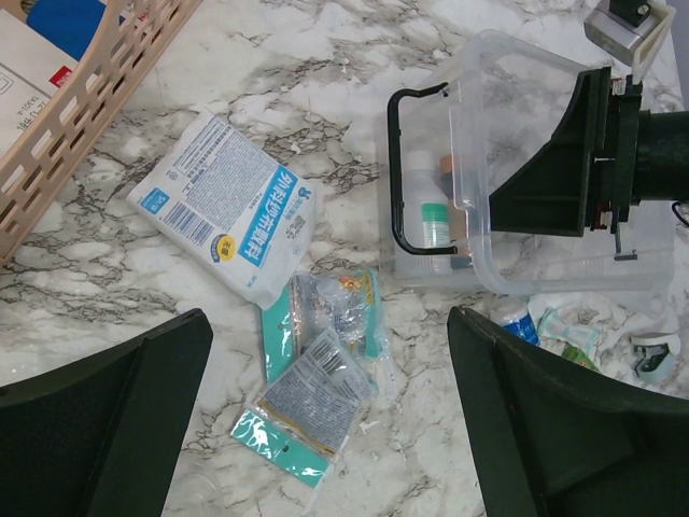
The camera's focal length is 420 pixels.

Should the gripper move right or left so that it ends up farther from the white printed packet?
Right
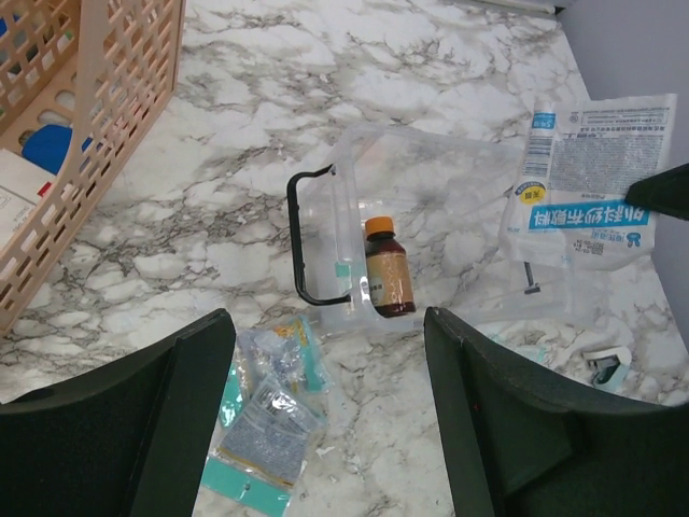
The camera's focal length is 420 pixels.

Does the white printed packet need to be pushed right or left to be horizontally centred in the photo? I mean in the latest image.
Left
